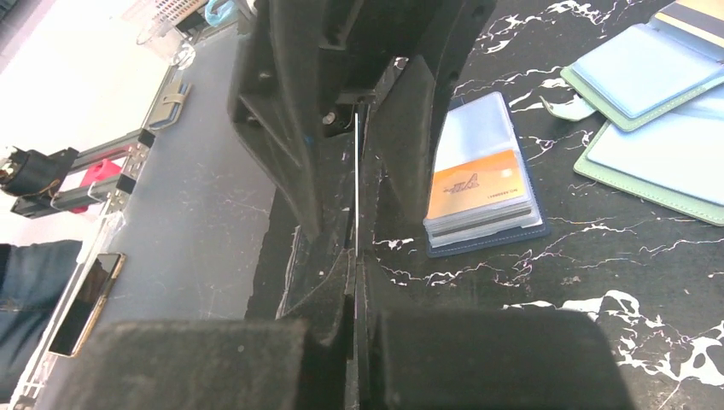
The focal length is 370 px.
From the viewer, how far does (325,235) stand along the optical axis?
42.2cm

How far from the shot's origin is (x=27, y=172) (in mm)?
800

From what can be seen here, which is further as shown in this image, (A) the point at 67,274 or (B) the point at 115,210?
(A) the point at 67,274

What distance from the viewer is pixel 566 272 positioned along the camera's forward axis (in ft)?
0.93

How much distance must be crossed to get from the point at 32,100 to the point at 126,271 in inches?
59.01

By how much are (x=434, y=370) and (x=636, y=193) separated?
32.1cm

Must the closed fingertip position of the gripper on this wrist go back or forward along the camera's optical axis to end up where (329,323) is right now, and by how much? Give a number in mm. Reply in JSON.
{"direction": "back", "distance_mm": 77}

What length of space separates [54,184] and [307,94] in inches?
37.00

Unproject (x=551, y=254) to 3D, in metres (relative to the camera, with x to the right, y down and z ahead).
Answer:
(0.151, 0.037, 0.294)

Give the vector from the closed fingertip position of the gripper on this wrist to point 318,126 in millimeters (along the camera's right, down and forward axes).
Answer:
(-11, -53, 12)

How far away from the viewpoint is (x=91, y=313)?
0.56 meters

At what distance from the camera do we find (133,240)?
620mm

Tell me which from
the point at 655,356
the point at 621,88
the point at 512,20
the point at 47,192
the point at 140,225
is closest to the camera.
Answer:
the point at 655,356

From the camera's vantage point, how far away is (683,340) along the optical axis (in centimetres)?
23.4

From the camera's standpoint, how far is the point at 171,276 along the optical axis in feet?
1.72

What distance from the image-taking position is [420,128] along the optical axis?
0.19 meters

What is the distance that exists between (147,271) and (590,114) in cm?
60.5

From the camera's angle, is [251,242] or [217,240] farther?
[217,240]

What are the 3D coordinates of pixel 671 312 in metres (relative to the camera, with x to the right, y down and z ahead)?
(0.205, 0.069, 0.243)

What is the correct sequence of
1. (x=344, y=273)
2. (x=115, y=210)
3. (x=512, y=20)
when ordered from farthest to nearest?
(x=115, y=210) > (x=512, y=20) > (x=344, y=273)

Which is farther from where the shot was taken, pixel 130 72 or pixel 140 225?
pixel 130 72

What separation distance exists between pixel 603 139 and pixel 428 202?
0.20 m

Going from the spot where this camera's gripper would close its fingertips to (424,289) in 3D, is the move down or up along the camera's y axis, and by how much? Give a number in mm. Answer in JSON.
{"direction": "down", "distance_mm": 55}

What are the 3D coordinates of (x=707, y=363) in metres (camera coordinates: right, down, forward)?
(0.211, 0.094, 0.224)

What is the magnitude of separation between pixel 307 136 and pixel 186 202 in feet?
1.65

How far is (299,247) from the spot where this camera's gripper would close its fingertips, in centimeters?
29.0

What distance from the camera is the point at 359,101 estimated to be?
0.23 m
